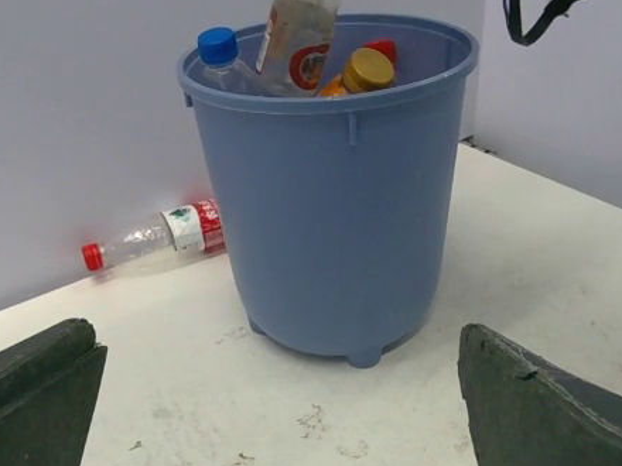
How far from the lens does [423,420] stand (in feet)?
1.701

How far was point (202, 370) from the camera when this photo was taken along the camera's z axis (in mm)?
586

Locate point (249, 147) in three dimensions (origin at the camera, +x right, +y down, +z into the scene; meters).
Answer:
(-0.045, -0.062, 0.451)

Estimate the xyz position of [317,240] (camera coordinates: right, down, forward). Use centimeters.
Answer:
(0.5, 0.7, 48.3)

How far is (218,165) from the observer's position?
49.1cm

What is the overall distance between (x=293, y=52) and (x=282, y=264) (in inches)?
6.59

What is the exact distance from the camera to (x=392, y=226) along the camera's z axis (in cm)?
48.7

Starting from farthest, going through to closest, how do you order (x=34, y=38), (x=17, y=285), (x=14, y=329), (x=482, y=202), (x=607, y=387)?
(x=482, y=202) → (x=17, y=285) → (x=14, y=329) → (x=34, y=38) → (x=607, y=387)

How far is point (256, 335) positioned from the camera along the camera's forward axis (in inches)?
24.62

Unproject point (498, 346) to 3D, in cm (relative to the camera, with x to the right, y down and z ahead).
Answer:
(3.7, 2.3, 12.2)

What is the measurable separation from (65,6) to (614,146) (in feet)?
2.272

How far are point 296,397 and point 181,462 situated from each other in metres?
0.116

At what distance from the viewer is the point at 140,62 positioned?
26.67 inches

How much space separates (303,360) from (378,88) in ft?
0.863

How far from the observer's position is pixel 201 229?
735 mm

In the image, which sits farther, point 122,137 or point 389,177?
point 122,137

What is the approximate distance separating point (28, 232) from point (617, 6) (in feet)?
2.460

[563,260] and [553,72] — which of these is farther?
[553,72]

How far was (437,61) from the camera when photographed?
0.556 meters

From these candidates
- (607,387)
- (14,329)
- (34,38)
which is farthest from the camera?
(14,329)

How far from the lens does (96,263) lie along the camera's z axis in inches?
27.93

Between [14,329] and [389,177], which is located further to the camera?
[14,329]

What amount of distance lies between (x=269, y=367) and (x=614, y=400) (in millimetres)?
508
